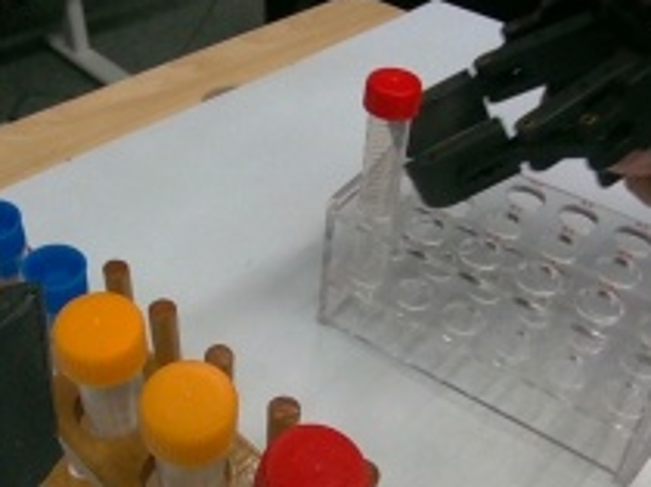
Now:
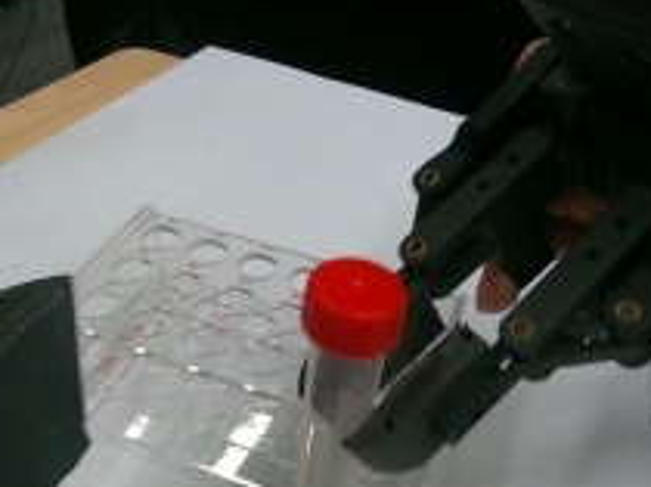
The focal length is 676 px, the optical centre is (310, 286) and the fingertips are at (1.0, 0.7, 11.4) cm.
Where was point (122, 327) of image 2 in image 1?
[395, 238]
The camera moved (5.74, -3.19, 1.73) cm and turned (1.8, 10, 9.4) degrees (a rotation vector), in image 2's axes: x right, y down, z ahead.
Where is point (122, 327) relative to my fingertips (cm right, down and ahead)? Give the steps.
Match in image 1: (395, 238)
Lens distortion: small
With the camera's turn undone = (395, 238) rotated by (-1.8, -10, -9.4) degrees = (270, 256)
Disparity in x = 270 − 122 = 148 px
Pixels from centre = 270 − 310 = -40 px
Depth = (focal length × move right − pixels from centre × move ahead) / disparity = (676 × 5.74 − (-40) × 1.73) / 148 = (3880.24 − (-69.2)) / 148 = 3949.44 / 148 = 26.7 cm
Right of the camera = (x − centre x) × depth / focal length = (122 − 310) × 26.7 / 676 = -7.4 cm
Down from the camera = (y − centre y) × depth / focal length = (327 − 286) × 26.7 / 676 = 1.6 cm
Offset = (right, down, depth) − fingertips = (-7.4, 1.6, 26.7) − (1.0, 0.7, 11.4) = (-8.4, 0.9, 15.3) cm
Would closing now pinch that exact spot? no
